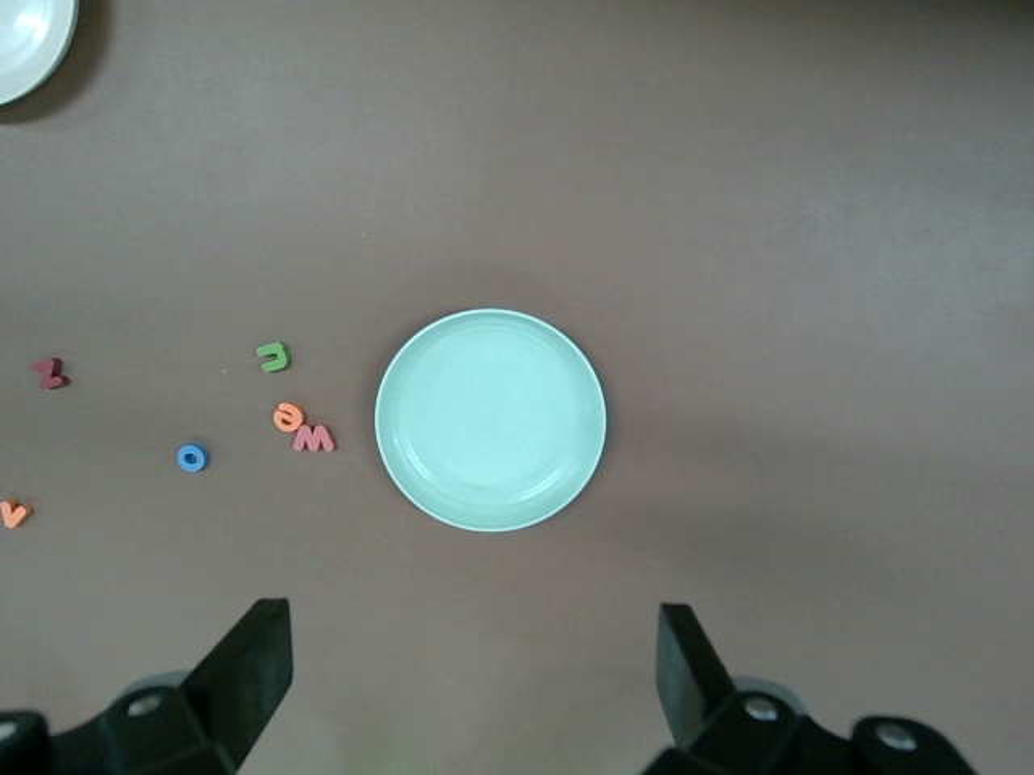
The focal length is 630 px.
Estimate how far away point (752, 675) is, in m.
0.62
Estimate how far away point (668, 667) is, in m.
0.14
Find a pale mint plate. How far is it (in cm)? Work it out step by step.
Position in the image: (490, 420)
Opposite edges: (375, 419), (605, 419)
Apparent size = 605 - 375 = 230 px
Real size: about 19.8 cm
Distance from the camera = focal length * real size / apparent size = 630 * 19.8 / 230 = 54.2 cm
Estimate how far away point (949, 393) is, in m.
0.56
